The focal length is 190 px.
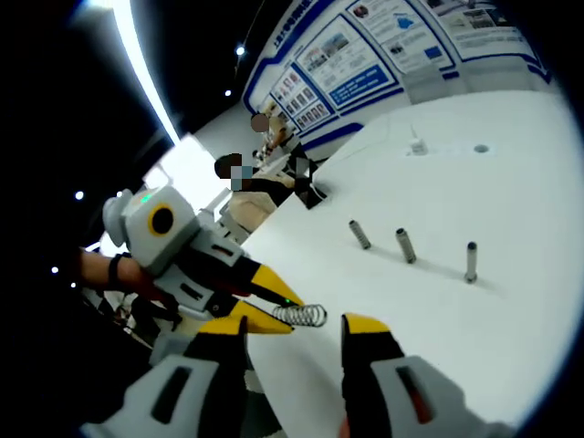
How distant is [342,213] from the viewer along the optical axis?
1.434ft

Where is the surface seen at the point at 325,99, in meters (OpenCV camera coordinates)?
(0.456, -1.911, 2.424)

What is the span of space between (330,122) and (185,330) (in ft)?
13.392

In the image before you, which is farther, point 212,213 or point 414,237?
point 212,213

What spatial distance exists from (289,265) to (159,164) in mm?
4679

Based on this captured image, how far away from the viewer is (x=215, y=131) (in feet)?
13.015

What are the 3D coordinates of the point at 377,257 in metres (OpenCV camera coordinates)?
(0.127, 0.049, 0.276)

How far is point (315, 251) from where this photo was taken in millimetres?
399

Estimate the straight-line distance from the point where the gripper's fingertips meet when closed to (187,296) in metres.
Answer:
0.094

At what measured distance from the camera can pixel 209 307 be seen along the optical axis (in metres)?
0.132

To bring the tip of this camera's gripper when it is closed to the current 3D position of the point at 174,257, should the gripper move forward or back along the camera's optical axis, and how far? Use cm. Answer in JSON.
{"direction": "forward", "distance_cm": 3.1}

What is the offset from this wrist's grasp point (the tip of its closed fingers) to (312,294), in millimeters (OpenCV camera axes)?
(25, 53, 183)

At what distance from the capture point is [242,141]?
167.35 inches

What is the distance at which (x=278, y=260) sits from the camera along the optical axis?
470mm

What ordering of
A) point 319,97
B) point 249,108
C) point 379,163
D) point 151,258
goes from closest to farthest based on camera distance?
1. point 151,258
2. point 379,163
3. point 319,97
4. point 249,108

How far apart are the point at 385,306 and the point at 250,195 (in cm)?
97.1

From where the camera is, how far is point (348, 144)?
85.4cm

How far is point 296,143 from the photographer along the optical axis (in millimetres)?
2426

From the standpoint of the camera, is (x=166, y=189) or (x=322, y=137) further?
(x=322, y=137)

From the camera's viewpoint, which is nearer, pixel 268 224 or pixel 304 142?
pixel 268 224

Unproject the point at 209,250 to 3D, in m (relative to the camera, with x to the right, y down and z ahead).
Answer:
(-0.081, 0.023, 0.168)

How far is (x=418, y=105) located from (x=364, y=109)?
1.753 m

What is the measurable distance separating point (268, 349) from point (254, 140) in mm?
4816

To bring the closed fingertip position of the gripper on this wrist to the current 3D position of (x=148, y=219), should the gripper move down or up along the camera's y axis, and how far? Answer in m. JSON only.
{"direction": "up", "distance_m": 0.067}

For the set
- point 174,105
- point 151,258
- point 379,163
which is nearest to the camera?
point 151,258

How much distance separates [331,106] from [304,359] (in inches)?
120.52

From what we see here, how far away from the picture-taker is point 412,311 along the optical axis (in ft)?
0.573
